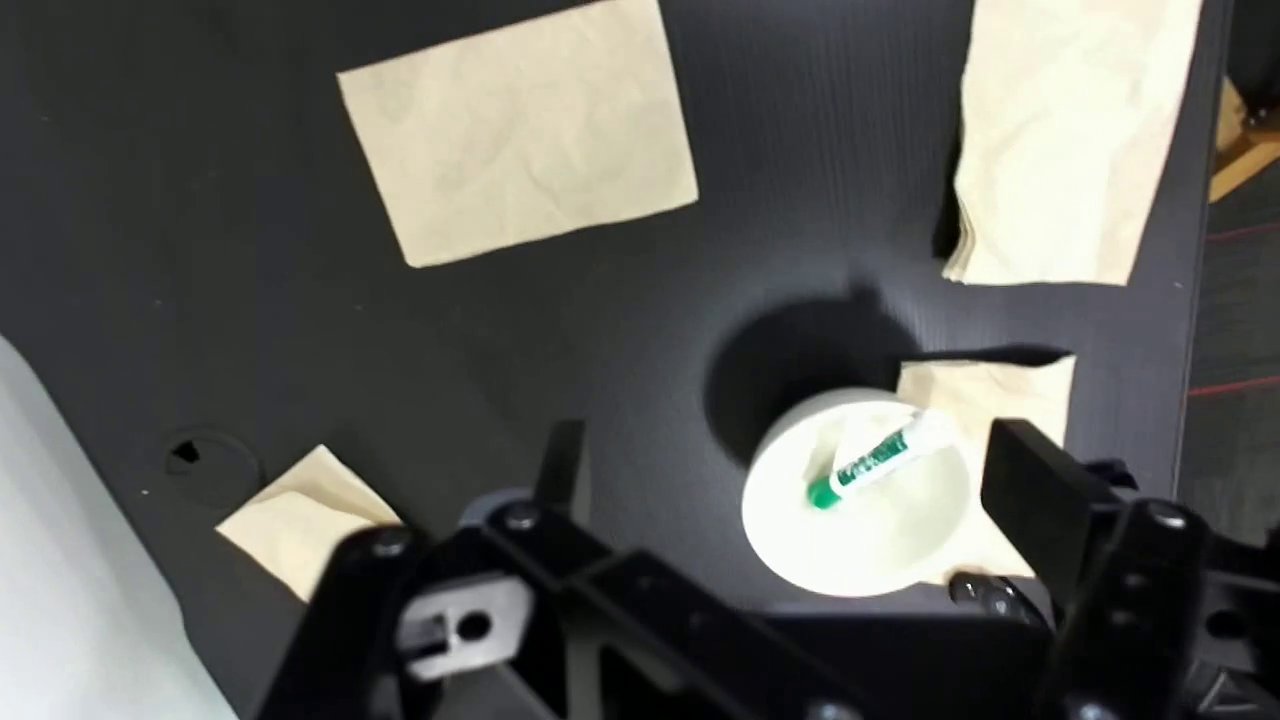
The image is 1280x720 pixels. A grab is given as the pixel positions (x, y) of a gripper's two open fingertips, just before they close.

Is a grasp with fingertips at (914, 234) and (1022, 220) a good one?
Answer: Yes

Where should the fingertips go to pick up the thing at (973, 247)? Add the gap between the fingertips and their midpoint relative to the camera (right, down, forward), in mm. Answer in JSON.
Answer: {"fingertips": [[906, 246], [1025, 236]], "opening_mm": 62, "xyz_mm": [173, -66, 396]}

